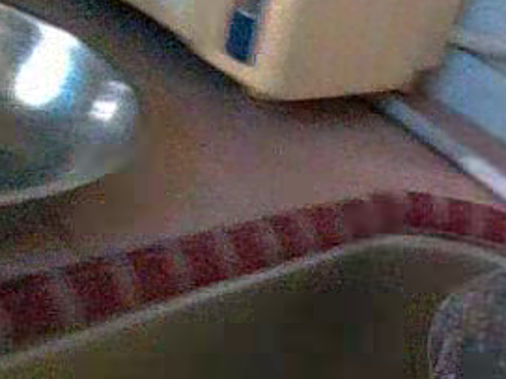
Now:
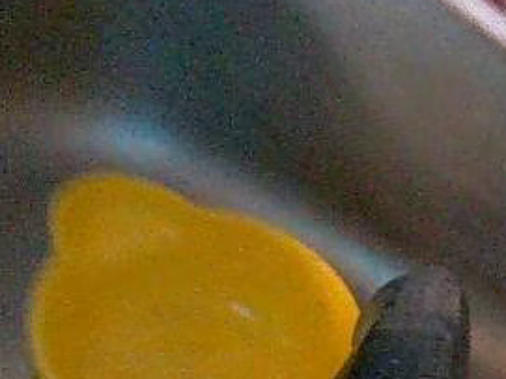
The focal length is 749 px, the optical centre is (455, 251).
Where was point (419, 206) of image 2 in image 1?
out of view
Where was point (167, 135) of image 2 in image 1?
out of view
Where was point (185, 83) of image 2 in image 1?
out of view
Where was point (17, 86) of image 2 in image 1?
out of view
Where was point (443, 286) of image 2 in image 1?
on the gripper
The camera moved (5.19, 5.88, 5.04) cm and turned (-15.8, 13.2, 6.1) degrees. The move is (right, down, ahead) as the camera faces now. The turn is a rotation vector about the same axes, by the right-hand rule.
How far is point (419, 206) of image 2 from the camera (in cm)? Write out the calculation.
Match in image 1: out of view, so can't triangulate
Depth by eye ≈ 30.2 cm
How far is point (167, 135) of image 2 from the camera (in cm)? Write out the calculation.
Match in image 1: out of view, so can't triangulate
Depth by eye ≈ 31.3 cm
